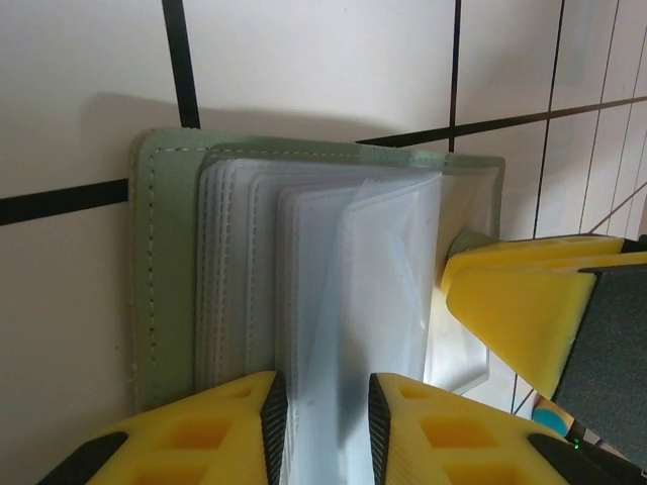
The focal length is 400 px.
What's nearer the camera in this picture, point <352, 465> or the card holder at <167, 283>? The card holder at <167, 283>.
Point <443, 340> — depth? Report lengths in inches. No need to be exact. 6 inches.
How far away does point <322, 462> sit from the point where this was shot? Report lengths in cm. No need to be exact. 10 centimetres.
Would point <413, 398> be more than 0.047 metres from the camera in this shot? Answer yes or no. Yes.
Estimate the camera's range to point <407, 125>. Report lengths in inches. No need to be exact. 5 inches.
